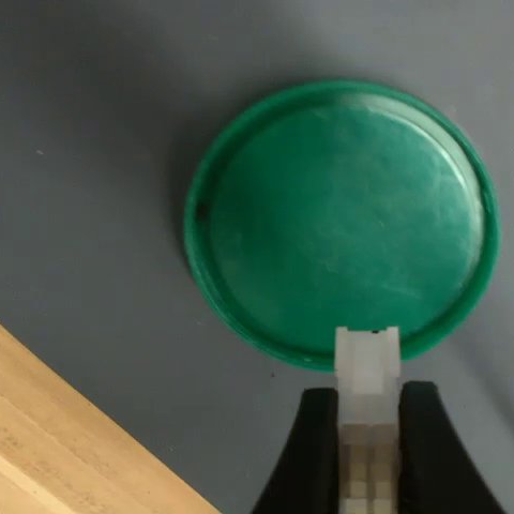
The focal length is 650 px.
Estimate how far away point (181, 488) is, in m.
0.232
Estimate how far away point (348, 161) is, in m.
0.177
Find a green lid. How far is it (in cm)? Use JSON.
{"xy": [341, 217], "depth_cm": 18.5}
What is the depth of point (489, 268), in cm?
19.0
